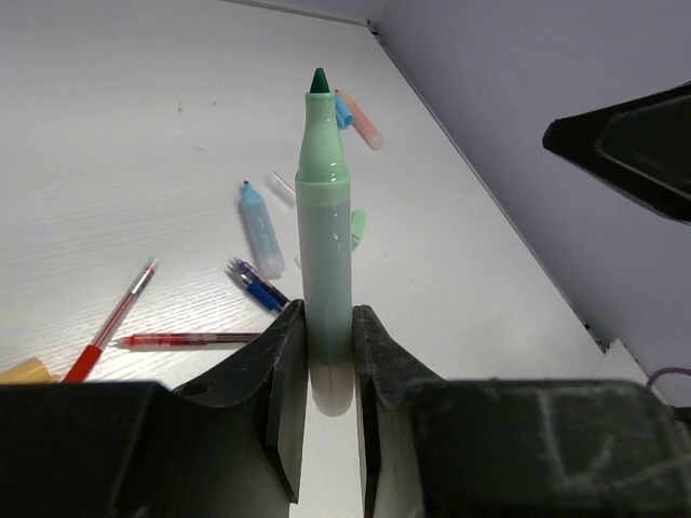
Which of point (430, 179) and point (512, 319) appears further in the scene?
point (430, 179)

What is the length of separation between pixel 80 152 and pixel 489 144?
63.3 cm

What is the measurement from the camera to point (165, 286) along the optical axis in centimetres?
32.9

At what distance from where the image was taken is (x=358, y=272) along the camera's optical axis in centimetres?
45.1

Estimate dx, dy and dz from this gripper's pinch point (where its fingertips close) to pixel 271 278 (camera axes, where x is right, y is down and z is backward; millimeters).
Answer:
(-64, -4, -236)

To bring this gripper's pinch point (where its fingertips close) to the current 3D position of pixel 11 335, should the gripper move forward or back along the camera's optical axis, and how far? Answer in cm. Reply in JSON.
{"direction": "forward", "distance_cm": 11.1}

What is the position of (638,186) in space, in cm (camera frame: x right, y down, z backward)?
(13.5, -3.7, -19.5)

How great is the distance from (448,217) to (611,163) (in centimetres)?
40.9

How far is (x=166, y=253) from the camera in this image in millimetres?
343

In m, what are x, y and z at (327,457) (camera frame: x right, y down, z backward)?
(-0.016, 0.148, -0.325)

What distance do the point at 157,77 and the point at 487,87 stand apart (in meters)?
0.538

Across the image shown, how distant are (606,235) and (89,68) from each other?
71.8 centimetres

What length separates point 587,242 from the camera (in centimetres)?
68.2

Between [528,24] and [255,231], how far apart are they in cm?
57.1

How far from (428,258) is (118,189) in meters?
0.346

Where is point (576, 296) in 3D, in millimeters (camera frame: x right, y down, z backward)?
(386, 53, -713)

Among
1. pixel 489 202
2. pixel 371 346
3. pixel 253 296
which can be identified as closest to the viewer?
pixel 371 346

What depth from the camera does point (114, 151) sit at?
364 mm

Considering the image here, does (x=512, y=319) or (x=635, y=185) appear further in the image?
(x=512, y=319)

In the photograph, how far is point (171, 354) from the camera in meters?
0.306

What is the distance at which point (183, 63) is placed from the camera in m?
0.467

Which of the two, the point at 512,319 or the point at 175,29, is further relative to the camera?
the point at 512,319

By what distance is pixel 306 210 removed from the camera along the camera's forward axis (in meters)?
0.104

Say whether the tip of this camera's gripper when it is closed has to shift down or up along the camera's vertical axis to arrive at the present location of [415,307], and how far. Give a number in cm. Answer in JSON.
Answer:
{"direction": "down", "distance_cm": 3.0}

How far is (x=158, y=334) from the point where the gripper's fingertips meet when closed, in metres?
0.204

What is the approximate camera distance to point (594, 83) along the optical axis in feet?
2.030

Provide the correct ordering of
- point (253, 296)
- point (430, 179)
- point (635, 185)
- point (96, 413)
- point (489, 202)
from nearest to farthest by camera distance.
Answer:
point (96, 413)
point (635, 185)
point (253, 296)
point (430, 179)
point (489, 202)
